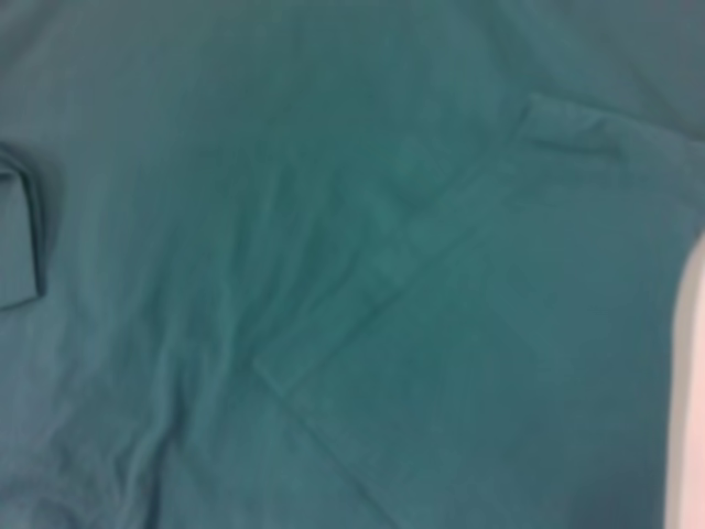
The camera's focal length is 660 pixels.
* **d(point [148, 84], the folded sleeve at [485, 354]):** 25.8 cm
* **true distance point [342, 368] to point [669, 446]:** 12.9 cm
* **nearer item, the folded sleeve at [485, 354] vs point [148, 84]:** The folded sleeve at [485, 354]
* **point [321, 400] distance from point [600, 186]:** 15.2 cm
